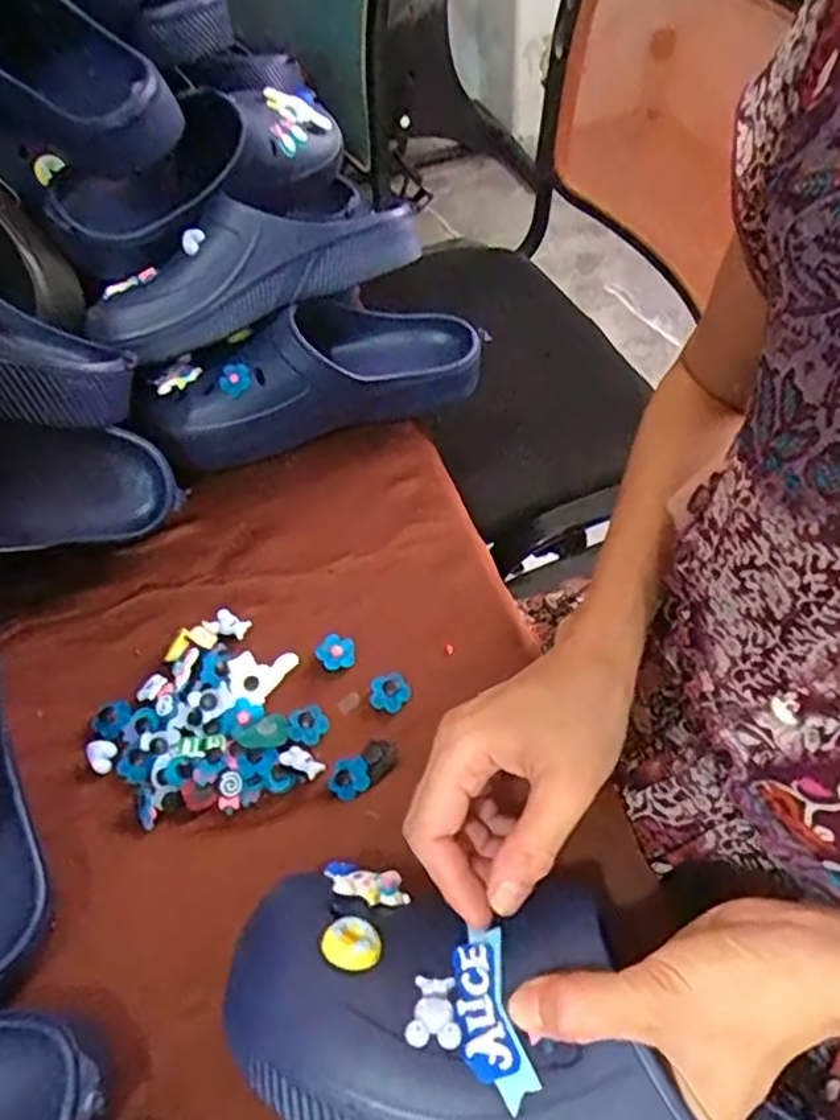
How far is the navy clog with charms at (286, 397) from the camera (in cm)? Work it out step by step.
Edges: (134, 420), (475, 329)
Actual size ≈ 28.0 cm
Size in the image = sqrt((475 - 134)^2 + (420 - 329)^2) = 353 px
Focal length ≈ 750 px
Depth = focal length * actual size / size in the image = 750 * 28.0 / 353 = 59.5 cm
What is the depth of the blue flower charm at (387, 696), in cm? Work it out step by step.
Edges: (368, 694), (412, 694)
Actual size ≈ 2.7 cm
Size in the image = 412 - 368 = 44 px
Depth = focal length * actual size / size in the image = 750 * 2.7 / 44 = 46.0 cm
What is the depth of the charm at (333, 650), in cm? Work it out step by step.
Edges: (314, 653), (356, 653)
Actual size ≈ 2.7 cm
Size in the image = 356 - 314 = 42 px
Depth = focal length * actual size / size in the image = 750 * 2.7 / 42 = 48.2 cm
